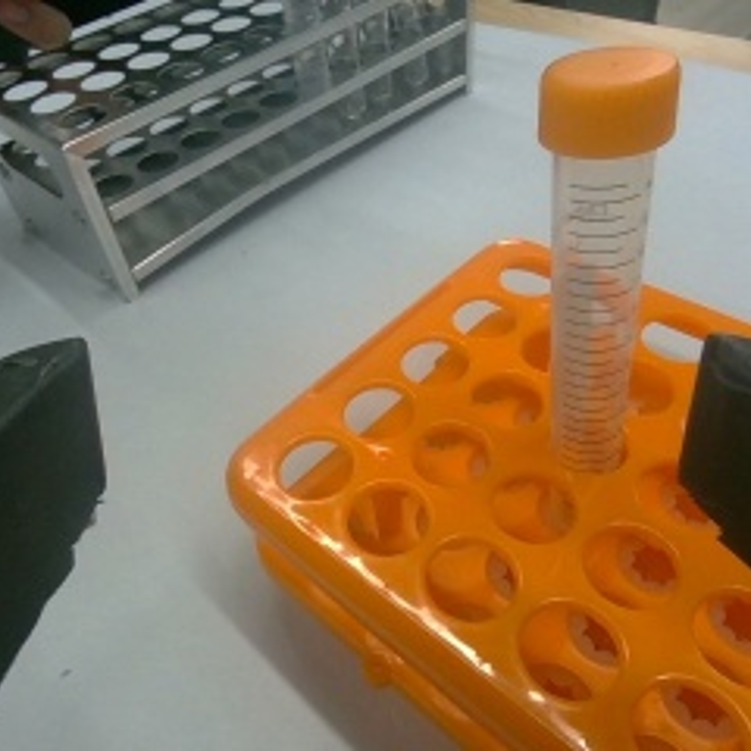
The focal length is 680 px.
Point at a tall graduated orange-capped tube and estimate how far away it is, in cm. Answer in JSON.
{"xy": [614, 86], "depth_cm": 10.1}
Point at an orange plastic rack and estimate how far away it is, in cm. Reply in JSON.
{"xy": [536, 592], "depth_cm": 13.2}
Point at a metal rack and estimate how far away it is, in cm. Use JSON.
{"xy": [198, 132], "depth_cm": 30.4}
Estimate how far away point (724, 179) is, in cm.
31.1
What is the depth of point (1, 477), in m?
0.07
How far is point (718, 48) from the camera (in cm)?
45.8
